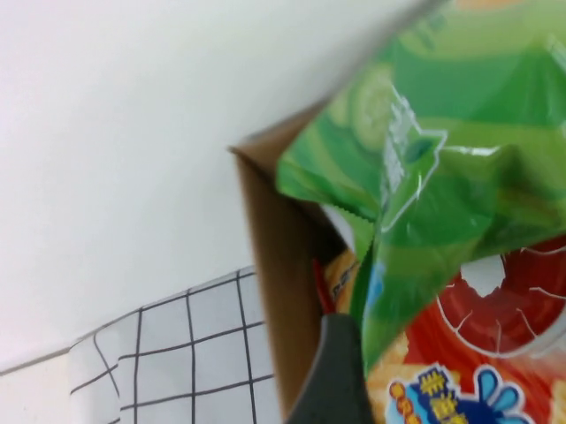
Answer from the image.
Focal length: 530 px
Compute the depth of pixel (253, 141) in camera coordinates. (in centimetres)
Approx. 29.7 cm.
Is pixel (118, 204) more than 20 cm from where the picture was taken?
Yes.
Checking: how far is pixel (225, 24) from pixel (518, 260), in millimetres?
Approx. 157 mm.
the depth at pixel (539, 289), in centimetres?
Approx. 19.6 cm.
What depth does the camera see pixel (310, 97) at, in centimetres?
Approx. 28.1 cm.
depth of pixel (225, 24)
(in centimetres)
Approx. 23.5 cm.
